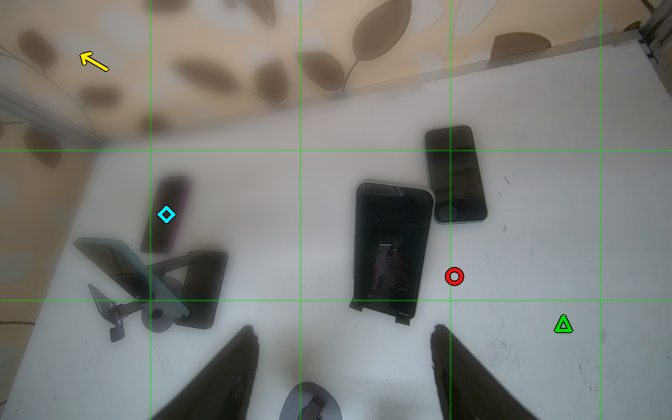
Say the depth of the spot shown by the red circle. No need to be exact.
32 centimeters

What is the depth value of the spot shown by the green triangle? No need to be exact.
28 centimeters

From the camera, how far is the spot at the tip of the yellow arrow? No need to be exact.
39 centimeters

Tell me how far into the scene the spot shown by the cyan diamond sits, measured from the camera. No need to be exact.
47 centimeters

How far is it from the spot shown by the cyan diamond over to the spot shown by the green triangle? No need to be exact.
65 centimeters

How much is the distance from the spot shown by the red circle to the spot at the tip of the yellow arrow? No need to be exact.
67 centimeters

